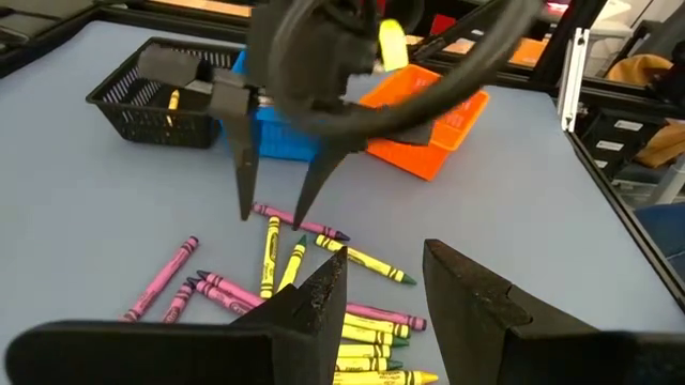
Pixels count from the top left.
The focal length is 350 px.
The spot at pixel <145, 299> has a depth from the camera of 0.23 metres.
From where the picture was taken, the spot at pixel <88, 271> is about 0.25 metres away.
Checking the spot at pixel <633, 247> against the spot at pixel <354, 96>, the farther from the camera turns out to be the spot at pixel <354, 96>.
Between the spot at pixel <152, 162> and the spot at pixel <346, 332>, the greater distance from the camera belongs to the spot at pixel <152, 162>.
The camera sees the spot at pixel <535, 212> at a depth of 0.37 metres.
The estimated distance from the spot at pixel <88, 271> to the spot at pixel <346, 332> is 0.19 metres.
